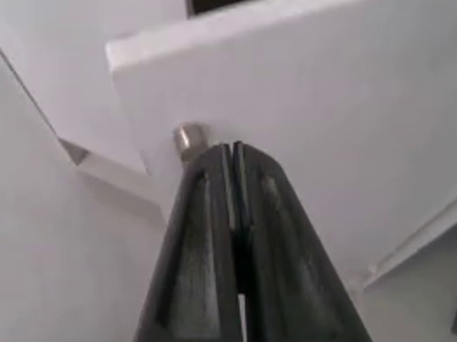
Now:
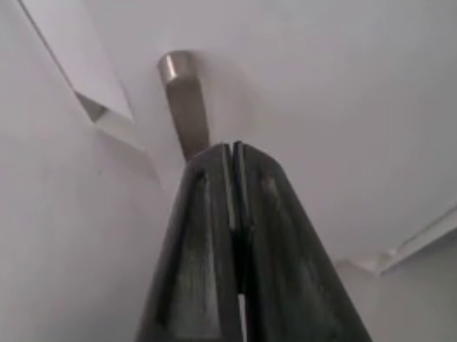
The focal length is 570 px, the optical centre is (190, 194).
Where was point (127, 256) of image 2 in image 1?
[122, 295]
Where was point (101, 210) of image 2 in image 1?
[93, 252]
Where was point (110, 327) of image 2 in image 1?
out of view
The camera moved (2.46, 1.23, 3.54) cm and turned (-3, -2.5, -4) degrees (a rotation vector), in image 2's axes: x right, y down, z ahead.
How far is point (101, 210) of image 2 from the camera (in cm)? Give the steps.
Same point in image 1: (93, 252)
Lens distortion: small
Without the rotation = (93, 252) rotated by (3, 2.5, 4) degrees = (116, 216)
Disparity in x = 116 - 101 = 15 px
Pixels from centre = 116 - 190 = -74 px
Depth = (focal length * move right - pixels from centre * move ahead) / disparity = (570 * 2.46 - (-74) * 3.54) / 15 = (1402.2 - (-261.96)) / 15 = 1664.16 / 15 = 110.9 cm
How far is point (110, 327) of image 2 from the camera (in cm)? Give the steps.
Same point in image 1: out of view, so can't triangulate
Depth by eye ~ 104.9 cm
